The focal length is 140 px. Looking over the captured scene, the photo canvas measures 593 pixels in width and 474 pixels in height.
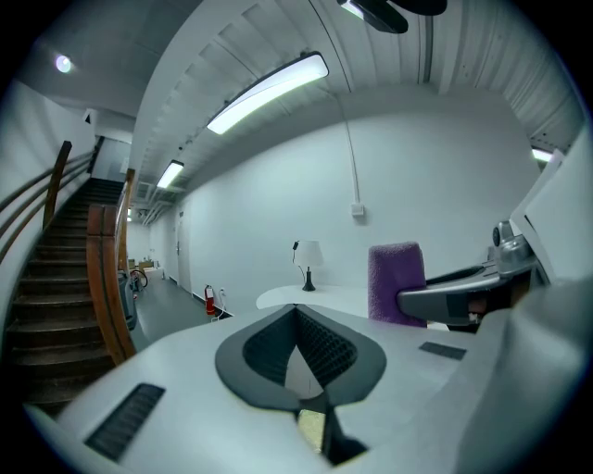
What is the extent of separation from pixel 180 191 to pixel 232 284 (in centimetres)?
252.0

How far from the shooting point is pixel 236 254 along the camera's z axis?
1.567 m

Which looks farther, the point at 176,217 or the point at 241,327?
the point at 176,217

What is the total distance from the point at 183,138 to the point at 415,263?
2.433 m

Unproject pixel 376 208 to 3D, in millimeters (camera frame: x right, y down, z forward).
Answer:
(570, -192, 881)

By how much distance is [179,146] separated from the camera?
147.3cm

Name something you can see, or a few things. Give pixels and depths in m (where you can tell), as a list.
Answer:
- point (297,311): 0.098 m
- cloth (396,280)

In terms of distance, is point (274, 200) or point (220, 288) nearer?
point (274, 200)

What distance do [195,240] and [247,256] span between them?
1.443 m

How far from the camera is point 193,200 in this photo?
2.276 metres

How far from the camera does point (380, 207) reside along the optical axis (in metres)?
0.869

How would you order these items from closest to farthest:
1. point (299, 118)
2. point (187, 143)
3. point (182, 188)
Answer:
point (299, 118), point (187, 143), point (182, 188)

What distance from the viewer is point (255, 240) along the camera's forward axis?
55.82 inches

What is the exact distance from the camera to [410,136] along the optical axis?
734 mm

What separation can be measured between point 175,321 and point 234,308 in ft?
2.941

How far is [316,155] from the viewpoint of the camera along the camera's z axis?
3.618ft

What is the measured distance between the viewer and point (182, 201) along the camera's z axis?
8.601 feet

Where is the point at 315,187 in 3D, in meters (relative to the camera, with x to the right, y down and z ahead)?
(0.173, -0.402, 1.104)
